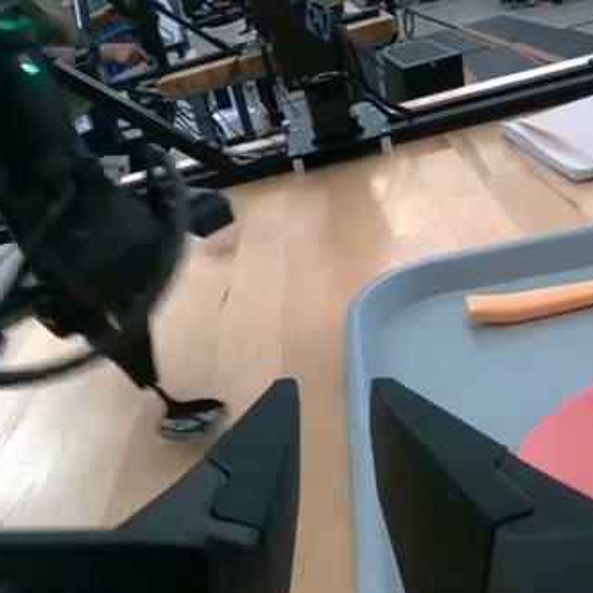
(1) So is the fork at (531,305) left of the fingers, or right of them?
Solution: right
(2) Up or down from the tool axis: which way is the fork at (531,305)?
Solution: down
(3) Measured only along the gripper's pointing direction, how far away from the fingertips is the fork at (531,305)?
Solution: about 22.0 cm
